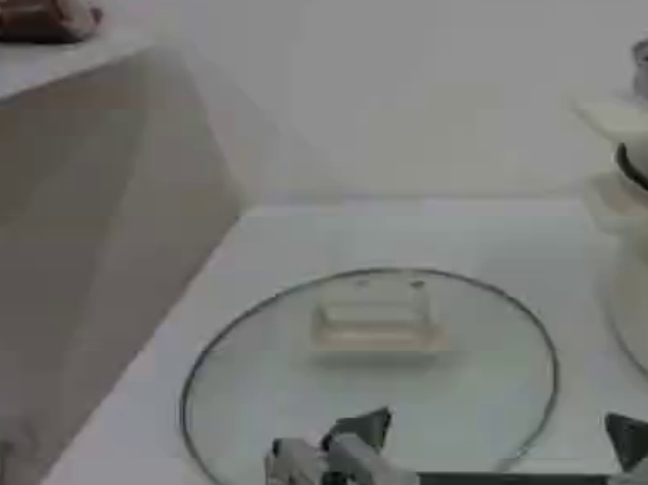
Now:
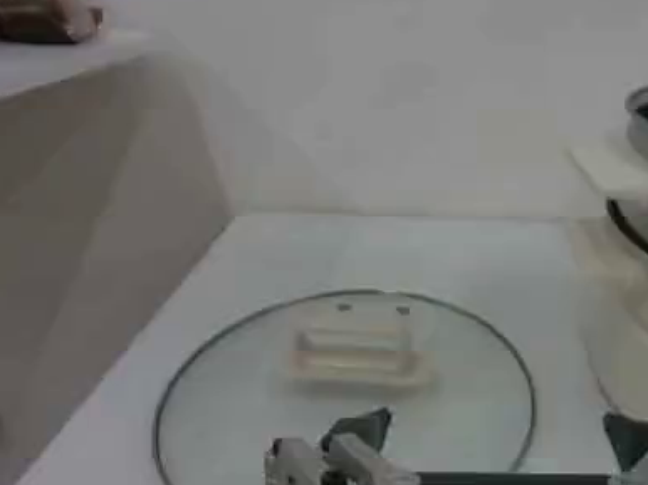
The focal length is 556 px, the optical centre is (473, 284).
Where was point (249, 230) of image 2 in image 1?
[260, 220]
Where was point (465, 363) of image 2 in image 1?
[485, 331]
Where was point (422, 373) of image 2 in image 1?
[441, 342]
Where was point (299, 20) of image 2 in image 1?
[296, 5]
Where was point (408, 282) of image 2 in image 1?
[422, 259]
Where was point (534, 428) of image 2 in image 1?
[557, 391]
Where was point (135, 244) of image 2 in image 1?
[148, 243]
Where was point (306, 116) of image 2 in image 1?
[308, 102]
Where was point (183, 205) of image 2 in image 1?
[193, 201]
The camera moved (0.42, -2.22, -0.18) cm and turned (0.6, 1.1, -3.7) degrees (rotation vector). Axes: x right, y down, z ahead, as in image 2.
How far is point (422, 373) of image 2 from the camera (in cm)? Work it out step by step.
Same point in image 1: (441, 342)
Lens distortion: small
Corrected for the turn = (441, 342) rotated by (-0.6, -1.1, 3.7) degrees = (426, 345)
Disparity in y = 345 - 373 = -28 px
Pixels from centre = 345 - 284 = 61 px
Depth = (focal length * move down - pixels from centre * move ahead) / disparity = (556 * (-2.22) - 61 * (-0.18)) / (-28) = (-1234.32 - (-10.98)) / (-28) = -1223.34 / (-28) = 43.7 cm
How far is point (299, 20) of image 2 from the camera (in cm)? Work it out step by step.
Same point in image 1: (296, 5)
Lens distortion: small
Corrected for the turn = (296, 5) rotated by (-0.6, -1.1, 3.7) degrees = (303, -1)
Disparity in y = -1 - 20 = -21 px
Pixels from centre = -1 - 284 = -285 px
Depth = (focal length * move down - pixels from centre * move ahead) / disparity = (556 * (-2.22) - (-285) * (-0.18)) / (-21) = (-1234.32 - 51.3) / (-21) = -1285.62 / (-21) = 61.2 cm
